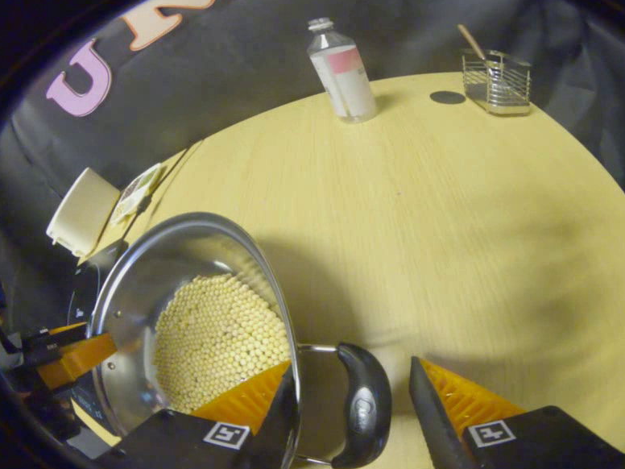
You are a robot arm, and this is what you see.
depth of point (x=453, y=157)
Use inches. ~9.3 inches
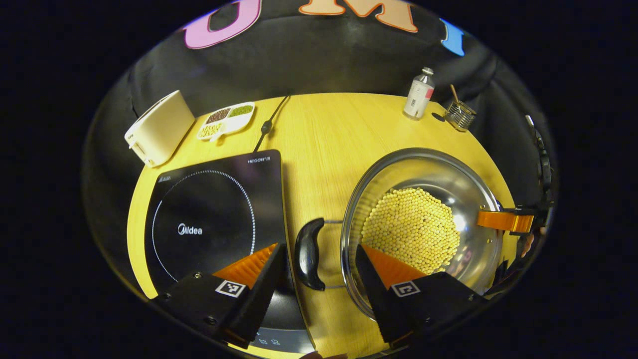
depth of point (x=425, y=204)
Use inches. ~7.8 inches
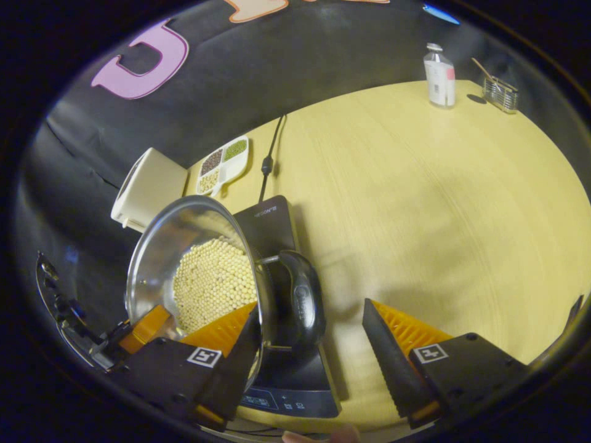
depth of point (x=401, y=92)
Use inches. ~13.0 inches
